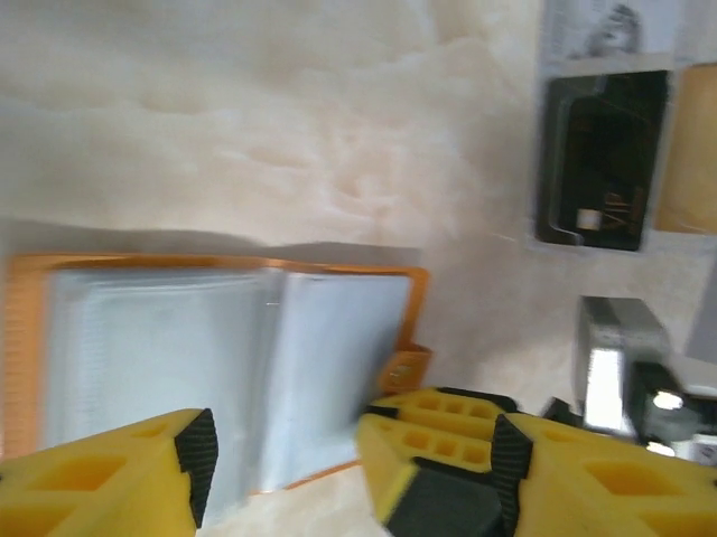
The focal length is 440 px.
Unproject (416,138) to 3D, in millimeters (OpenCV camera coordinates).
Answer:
(28, -59, 192)

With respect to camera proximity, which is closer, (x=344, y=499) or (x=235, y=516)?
(x=235, y=516)

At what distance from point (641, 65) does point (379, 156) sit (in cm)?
13.9

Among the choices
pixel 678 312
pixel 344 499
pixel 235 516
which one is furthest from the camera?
pixel 678 312

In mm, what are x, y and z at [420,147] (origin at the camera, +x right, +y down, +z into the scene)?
(31, -56, 195)

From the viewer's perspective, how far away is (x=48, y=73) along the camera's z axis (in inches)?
4.47

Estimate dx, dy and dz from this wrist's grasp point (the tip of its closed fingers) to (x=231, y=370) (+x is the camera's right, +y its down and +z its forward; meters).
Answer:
(-0.043, 0.001, 0.061)

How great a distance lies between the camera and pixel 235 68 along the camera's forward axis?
5.53 inches

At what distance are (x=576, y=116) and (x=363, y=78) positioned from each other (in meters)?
0.127

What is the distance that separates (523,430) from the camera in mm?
80

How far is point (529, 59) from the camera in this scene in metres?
0.223

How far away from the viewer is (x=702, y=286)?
0.506 metres

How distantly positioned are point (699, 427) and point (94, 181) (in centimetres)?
19.4

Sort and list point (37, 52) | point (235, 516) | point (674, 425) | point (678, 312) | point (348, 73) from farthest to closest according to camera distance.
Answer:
point (678, 312), point (235, 516), point (348, 73), point (674, 425), point (37, 52)

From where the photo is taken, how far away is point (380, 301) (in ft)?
0.618

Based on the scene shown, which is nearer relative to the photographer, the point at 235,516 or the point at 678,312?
the point at 235,516

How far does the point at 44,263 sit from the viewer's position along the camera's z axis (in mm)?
123

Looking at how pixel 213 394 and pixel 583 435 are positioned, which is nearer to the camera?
pixel 583 435

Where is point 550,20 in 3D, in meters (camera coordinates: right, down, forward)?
(0.101, -0.128, 0.221)

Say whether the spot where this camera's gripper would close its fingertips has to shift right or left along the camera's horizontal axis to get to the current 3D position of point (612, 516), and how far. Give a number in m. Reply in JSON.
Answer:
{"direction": "right", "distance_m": 0.032}

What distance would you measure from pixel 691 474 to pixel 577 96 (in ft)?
0.690

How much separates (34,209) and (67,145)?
0.065ft

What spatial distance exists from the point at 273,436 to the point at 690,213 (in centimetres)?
24.6

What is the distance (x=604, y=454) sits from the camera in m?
0.071

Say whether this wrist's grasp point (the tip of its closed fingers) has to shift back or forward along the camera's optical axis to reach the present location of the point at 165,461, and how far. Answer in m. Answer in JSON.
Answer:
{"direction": "back", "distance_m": 0.022}

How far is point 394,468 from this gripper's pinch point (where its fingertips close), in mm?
87

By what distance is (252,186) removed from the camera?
0.506ft
